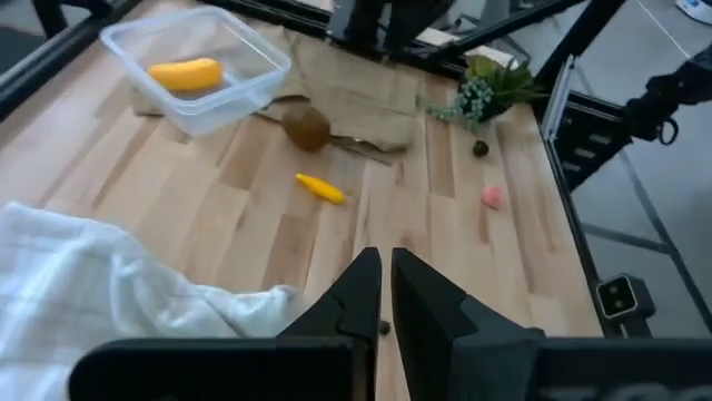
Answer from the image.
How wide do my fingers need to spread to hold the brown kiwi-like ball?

about 66 millimetres

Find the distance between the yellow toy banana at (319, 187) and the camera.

about 437 millimetres

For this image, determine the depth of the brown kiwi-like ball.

about 459 millimetres

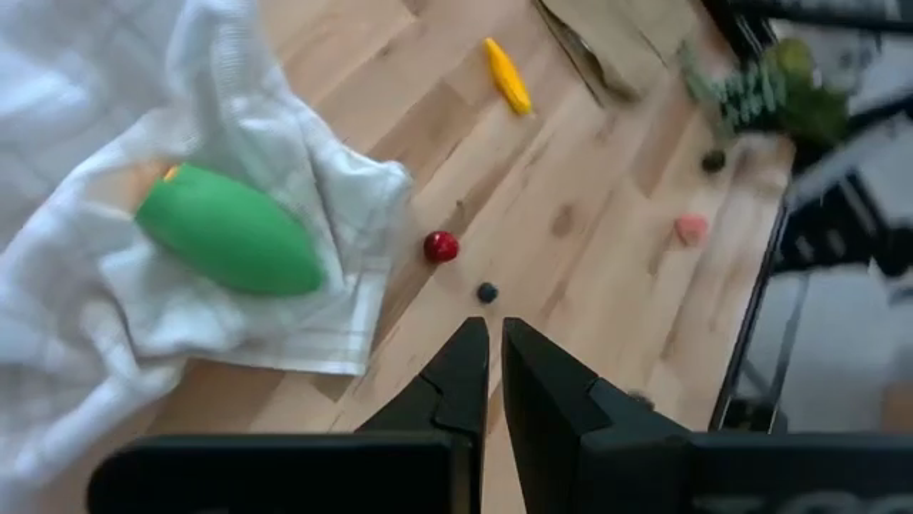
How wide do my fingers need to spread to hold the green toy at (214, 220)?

about 48 millimetres

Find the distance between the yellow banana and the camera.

about 371 millimetres

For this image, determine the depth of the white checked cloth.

about 217 millimetres

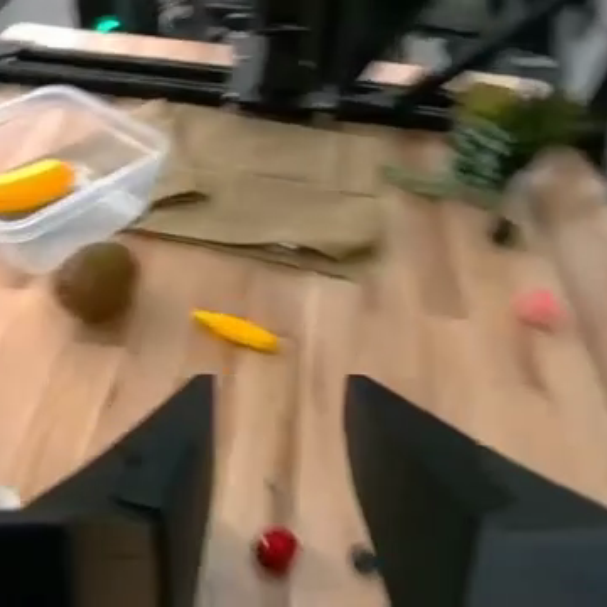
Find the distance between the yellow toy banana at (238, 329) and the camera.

about 403 millimetres

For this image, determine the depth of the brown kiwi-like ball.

about 391 millimetres

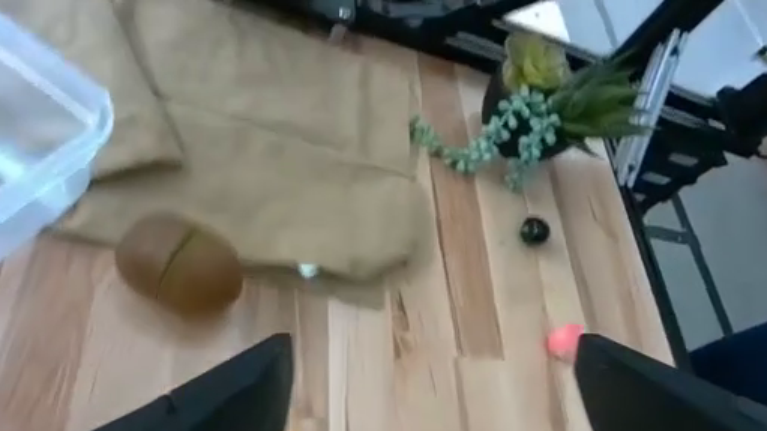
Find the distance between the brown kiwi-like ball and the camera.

about 247 millimetres

